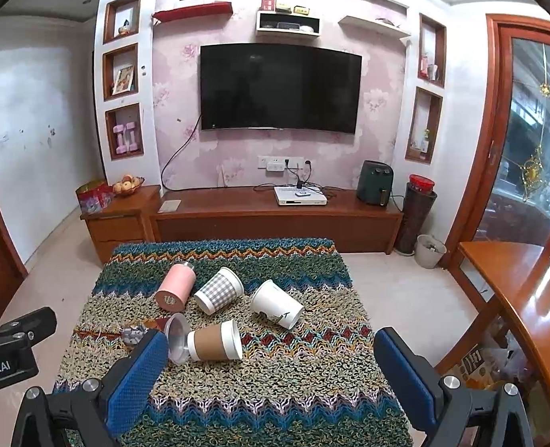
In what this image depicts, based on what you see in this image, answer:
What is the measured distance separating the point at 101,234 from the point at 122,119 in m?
0.831

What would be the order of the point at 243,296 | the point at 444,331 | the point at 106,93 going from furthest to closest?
the point at 106,93, the point at 444,331, the point at 243,296

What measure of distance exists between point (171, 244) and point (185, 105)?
1.247 metres

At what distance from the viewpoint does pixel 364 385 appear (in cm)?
33.5

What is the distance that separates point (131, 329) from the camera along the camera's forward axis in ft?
1.154

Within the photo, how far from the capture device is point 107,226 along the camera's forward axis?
131.4 centimetres

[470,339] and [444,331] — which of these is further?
[444,331]

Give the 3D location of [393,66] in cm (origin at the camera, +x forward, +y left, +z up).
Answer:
(142.8, -87.4, 122.6)

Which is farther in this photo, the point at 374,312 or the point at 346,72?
the point at 346,72

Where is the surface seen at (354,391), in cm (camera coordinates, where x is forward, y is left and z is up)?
(32.8, -13.8, -27.6)

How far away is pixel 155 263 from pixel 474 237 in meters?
2.039

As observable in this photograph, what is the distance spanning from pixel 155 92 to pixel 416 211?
6.702ft

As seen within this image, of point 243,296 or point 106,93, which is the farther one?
point 106,93

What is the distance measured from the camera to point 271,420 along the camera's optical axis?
287 millimetres

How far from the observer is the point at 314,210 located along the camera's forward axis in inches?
61.14

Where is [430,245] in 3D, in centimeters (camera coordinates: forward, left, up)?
(168.2, -124.1, -13.6)

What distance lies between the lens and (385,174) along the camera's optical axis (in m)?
1.585

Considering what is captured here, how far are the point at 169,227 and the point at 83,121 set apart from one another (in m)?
2.151

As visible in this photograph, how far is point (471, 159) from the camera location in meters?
1.332

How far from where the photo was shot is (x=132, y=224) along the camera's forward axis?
4.380 ft

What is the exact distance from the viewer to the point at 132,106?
1.358 m

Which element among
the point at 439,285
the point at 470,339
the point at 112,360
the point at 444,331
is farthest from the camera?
the point at 439,285

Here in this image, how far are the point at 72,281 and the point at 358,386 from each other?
6.365ft
